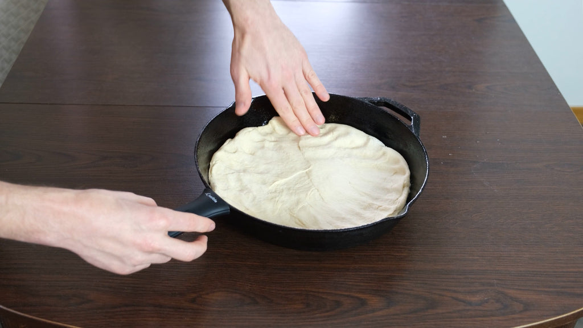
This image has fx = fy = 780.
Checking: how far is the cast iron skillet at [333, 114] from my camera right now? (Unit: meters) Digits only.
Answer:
1.171
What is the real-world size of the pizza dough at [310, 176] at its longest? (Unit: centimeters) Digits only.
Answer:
27.1
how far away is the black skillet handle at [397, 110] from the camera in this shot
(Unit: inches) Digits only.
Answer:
44.6
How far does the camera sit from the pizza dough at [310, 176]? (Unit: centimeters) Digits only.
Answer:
107.0
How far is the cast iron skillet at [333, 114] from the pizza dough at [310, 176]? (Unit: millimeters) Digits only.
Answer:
141
